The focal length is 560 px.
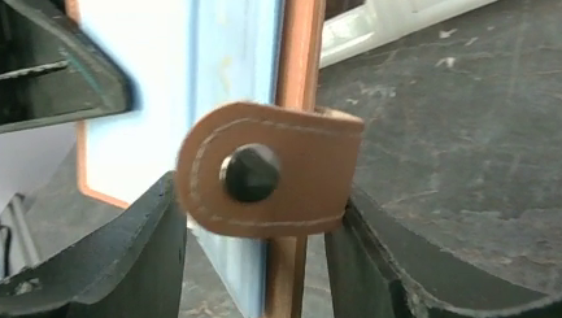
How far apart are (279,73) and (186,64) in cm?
7.1

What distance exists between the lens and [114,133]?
22.1 centimetres

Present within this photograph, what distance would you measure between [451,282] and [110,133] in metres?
0.172

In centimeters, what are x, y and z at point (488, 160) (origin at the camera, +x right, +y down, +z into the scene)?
(10.8, 0.0, 29.6)

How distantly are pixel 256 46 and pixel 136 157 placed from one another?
9.8cm

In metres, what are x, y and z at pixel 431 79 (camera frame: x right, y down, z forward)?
(0.094, -0.050, 0.351)

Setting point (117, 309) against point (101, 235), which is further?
point (101, 235)

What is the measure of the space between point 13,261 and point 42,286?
657 millimetres

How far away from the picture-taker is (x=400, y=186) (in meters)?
0.328

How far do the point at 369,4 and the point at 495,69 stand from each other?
86 millimetres

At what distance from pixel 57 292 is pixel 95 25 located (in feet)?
0.551

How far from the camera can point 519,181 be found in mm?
280

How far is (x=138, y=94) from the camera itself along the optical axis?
0.208m

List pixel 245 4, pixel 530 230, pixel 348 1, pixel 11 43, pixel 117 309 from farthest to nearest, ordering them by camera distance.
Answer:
pixel 348 1 → pixel 530 230 → pixel 11 43 → pixel 245 4 → pixel 117 309

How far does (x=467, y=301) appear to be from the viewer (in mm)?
70

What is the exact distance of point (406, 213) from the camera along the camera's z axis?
31.7cm

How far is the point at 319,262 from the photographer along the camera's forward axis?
13.55 inches

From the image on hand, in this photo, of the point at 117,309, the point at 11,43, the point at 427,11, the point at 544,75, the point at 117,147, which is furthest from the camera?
the point at 427,11

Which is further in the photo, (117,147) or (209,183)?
(117,147)

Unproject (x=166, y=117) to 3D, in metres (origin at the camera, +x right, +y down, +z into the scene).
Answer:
(-0.041, -0.015, 0.200)

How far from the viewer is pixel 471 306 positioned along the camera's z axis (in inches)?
2.62

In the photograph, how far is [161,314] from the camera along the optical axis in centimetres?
10.4

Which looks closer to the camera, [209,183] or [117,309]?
[117,309]
